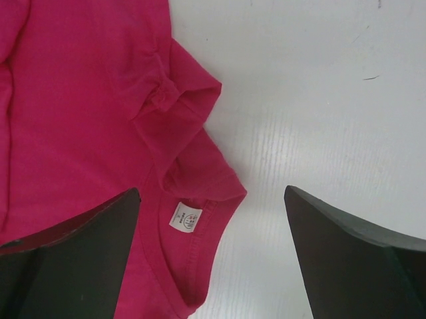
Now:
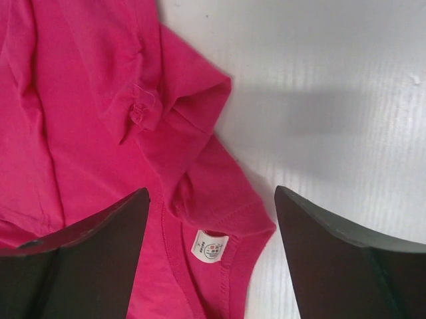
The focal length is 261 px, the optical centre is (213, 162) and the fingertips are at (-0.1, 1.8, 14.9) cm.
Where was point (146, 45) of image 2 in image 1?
[160, 48]
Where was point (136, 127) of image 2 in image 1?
[149, 108]
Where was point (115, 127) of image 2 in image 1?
[134, 104]
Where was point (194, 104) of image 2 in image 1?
[195, 98]
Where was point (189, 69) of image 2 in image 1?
[192, 72]
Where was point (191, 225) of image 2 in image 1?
[181, 194]
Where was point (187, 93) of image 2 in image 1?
[192, 88]
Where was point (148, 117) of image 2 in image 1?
[168, 99]
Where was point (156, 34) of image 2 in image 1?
[168, 42]
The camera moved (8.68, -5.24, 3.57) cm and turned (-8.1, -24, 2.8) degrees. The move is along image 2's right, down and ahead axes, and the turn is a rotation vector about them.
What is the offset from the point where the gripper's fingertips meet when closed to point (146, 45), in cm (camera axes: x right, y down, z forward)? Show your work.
In image 1: (160, 48)
Lens distortion: small
Corrected for the turn = (160, 48) rotated by (8.1, 24, -2.8) degrees = (264, 1)
Parallax in x = 264 - 146 = 118 px
Pixels from centre = 264 - 213 = 51 px
Depth = (focal length * move right - pixels from centre * move ahead) / parallax = (261 * 8.68 - 51 * 3.57) / 118 = (2265.48 - 182.07) / 118 = 2083.41 / 118 = 17.7 cm
Right of the camera: about -4.6 cm
Down from the camera: about -8.1 cm
From the fingertips = (right, down, depth) - fingertips = (-4.6, -8.1, 17.7) - (-0.1, 1.8, 14.9) = (-4.5, -9.9, 2.8) cm
Between the fingers? no
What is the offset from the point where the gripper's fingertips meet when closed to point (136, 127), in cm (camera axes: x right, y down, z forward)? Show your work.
In image 1: (149, 108)
Lens distortion: small
Corrected for the turn = (149, 108) rotated by (8.1, 24, -2.8) degrees = (256, 69)
Parallax in x = 256 - 136 = 120 px
Pixels from centre = 256 - 213 = 43 px
Depth = (focal length * move right - pixels from centre * move ahead) / parallax = (261 * 8.68 - 43 * 3.57) / 120 = (2265.48 - 153.51) / 120 = 2111.97 / 120 = 17.6 cm
Right of the camera = (x - centre x) * depth / focal length = (136 - 213) * 17.6 / 261 = -5.2 cm
Down from the camera = (y - centre y) * depth / focal length = (127 - 162) * 17.6 / 261 = -2.4 cm
From the fingertips = (right, down, depth) - fingertips = (-5.2, -2.4, 17.6) - (-0.1, 1.8, 14.9) = (-5.1, -4.2, 2.7) cm
Between the fingers? no
